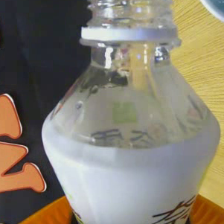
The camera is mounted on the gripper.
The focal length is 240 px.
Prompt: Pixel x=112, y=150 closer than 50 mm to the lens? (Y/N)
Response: N

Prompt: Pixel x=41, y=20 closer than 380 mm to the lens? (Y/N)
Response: N

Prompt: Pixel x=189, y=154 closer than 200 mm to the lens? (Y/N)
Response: Y

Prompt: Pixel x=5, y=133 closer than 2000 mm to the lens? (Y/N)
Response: Y

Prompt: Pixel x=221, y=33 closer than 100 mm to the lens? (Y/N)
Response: N

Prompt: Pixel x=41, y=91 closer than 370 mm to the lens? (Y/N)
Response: N

